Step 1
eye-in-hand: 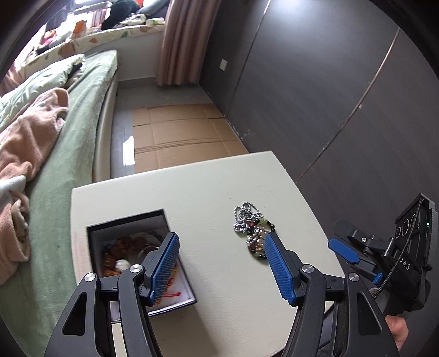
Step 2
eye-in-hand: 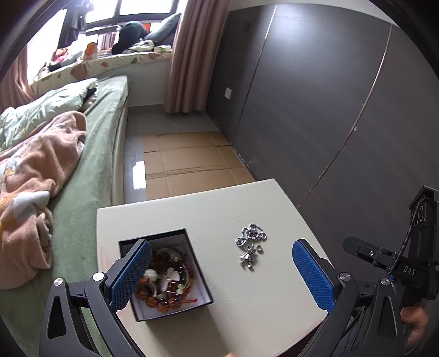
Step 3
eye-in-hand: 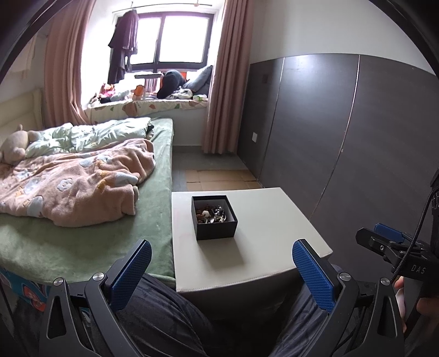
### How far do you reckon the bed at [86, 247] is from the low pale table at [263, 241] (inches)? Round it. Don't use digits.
Nineteen inches.

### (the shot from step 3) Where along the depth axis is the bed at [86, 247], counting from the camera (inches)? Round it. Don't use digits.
Thirteen inches.

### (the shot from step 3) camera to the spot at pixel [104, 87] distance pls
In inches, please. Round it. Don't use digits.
Sixty-eight inches.

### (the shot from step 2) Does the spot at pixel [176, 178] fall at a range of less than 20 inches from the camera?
No.

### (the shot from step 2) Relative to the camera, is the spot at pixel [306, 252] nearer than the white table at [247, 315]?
Yes.

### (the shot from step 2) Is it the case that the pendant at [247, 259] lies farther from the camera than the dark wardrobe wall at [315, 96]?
No.

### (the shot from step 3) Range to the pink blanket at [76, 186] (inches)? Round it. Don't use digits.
Fifteen inches.

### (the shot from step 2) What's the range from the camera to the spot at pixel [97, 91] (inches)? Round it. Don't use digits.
Twenty-seven inches.

